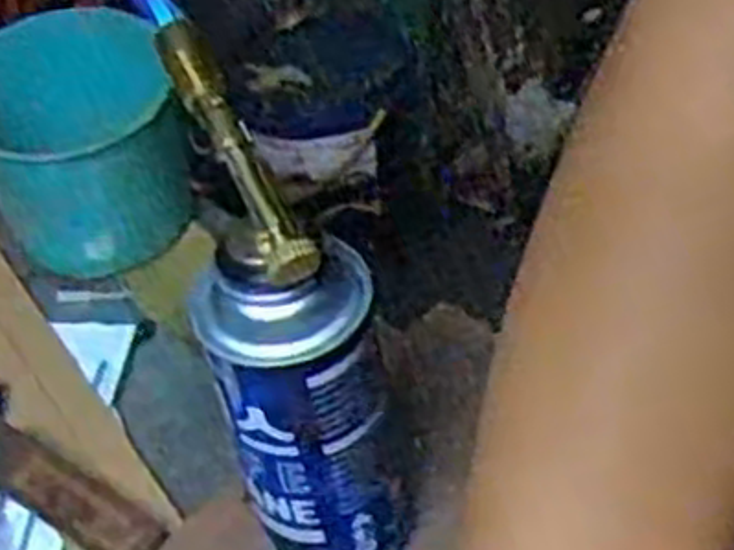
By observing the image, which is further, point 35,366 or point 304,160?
point 304,160

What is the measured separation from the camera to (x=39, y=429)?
66.7 centimetres

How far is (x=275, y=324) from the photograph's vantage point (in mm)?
472

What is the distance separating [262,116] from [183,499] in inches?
33.48

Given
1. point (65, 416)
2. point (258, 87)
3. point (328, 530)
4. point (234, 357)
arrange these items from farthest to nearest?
1. point (258, 87)
2. point (65, 416)
3. point (328, 530)
4. point (234, 357)

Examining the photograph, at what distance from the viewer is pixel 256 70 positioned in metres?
1.401

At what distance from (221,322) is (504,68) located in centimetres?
114.2

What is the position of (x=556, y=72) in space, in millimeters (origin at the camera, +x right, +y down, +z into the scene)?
(230, -246, 1603)

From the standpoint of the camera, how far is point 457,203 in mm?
1664

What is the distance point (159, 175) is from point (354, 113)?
0.795 m

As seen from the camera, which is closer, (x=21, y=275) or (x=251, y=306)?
(x=251, y=306)

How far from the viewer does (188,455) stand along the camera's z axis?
65.2 centimetres

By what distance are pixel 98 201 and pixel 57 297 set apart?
2.87 inches

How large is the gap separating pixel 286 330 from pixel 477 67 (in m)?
1.115

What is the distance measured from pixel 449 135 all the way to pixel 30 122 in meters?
0.960

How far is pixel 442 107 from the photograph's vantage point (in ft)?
5.128

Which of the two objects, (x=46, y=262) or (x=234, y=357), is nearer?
(x=234, y=357)

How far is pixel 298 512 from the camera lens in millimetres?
537

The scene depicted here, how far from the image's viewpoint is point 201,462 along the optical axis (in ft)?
2.122

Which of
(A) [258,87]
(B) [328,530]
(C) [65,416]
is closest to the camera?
(B) [328,530]

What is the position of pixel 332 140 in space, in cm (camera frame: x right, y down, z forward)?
(-3.9, -15.1, 149.1)

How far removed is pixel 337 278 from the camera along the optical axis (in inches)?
18.49

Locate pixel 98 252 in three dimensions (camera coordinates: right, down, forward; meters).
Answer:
(-0.149, -0.012, 0.739)
